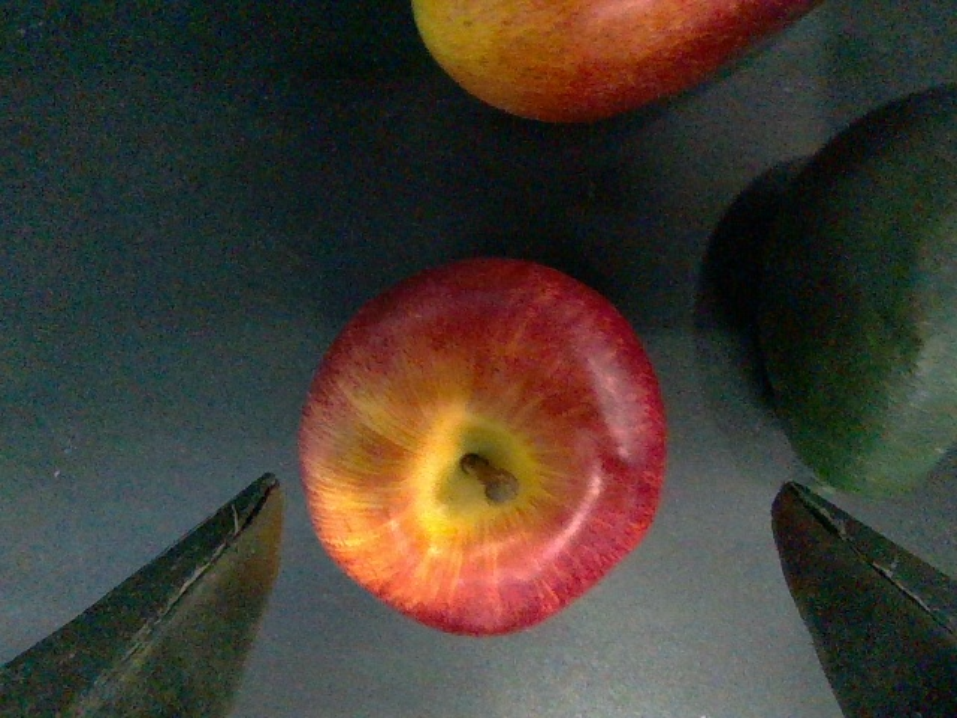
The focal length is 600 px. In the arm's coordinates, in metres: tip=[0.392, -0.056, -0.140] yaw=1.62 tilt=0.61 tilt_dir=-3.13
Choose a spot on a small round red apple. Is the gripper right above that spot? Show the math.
Small round red apple: at (482, 443)
Spot straight below the gripper: (521, 494)
Gap right in the image: about -0.007 m
Gap up in the image: about 0.009 m
Image right, in the arm's axes = (cos(yaw), sin(yaw)) = (cos(1.62), sin(1.62)) = (-0.049, 0.999)
Image up, in the arm's axes = (-sin(yaw), cos(yaw)) = (-0.999, -0.049)
Move = gap right * image right + gap up * image up = -0.007 * (-0.049, 0.999) + 0.009 * (-0.999, -0.049) = (-0.009, -0.007) m
Goal = tip + move = (0.392, -0.056) + (-0.009, -0.007) = (0.383, -0.063) m
Length of the move = sqrt((-0.009)^2 + (-0.007)^2) = 0.011 m
Lined up (within 0.02 m)? 0.011 < 0.02, so yes
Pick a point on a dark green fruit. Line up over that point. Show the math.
Dark green fruit: at (868, 299)
Spot straight below the gripper: (521, 494)
Gap right in the image: about 0.074 m
Gap up in the image: about 0.039 m
Image right, in the arm's axes = (cos(yaw), sin(yaw)) = (cos(1.62), sin(1.62)) = (-0.049, 0.999)
Image up, in the arm's axes = (-sin(yaw), cos(yaw)) = (-0.999, -0.049)
Move = gap right * image right + gap up * image up = 0.074 * (-0.049, 0.999) + 0.039 * (-0.999, -0.049) = (-0.043, 0.072) m
Goal = tip + move = (0.392, -0.056) + (-0.043, 0.072) = (0.349, 0.016) m
Length of the move = sqrt((-0.043)^2 + 0.072^2) = 0.084 m
Lined up before moving (within 0.02 m)? 0.084 >= 0.02, so no
